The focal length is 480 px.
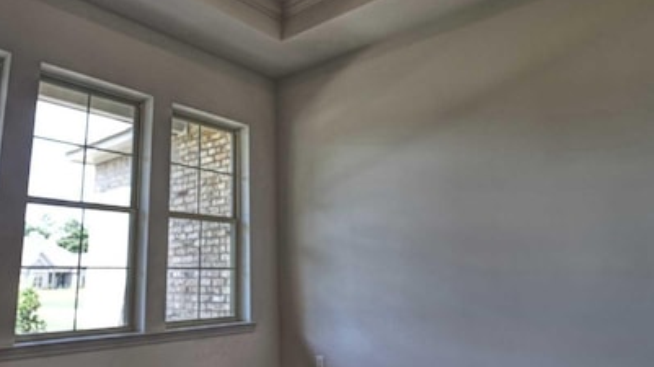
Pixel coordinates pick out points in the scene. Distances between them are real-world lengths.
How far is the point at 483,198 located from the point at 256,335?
2158mm

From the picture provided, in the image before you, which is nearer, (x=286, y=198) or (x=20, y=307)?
(x=20, y=307)

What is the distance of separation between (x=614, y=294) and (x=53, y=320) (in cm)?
334

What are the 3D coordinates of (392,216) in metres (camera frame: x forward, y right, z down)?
(3.83, 0.48, 0.25)

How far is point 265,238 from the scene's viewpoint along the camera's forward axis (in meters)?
4.39

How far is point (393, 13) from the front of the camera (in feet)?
12.1

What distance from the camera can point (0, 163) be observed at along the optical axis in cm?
259

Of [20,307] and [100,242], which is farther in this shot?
[100,242]

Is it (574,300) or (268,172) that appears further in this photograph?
(268,172)

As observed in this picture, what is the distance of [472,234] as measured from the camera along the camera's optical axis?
3.49 metres

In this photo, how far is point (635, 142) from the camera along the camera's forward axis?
307 centimetres

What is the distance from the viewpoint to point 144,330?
10.6 ft

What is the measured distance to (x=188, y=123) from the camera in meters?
3.97

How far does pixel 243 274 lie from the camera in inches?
165

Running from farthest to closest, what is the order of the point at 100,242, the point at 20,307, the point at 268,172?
1. the point at 268,172
2. the point at 100,242
3. the point at 20,307

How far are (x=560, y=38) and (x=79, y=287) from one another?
3.54m

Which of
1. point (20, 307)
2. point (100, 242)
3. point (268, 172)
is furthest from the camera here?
point (268, 172)

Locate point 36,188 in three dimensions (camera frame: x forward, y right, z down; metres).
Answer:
(2.81, -1.84, 0.03)

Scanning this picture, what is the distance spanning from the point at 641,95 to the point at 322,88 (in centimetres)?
231

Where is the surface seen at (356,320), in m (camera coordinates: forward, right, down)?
(3.90, 0.21, 1.08)

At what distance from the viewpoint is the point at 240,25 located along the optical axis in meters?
3.65

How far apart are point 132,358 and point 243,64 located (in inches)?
104

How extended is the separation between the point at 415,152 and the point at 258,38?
1555mm
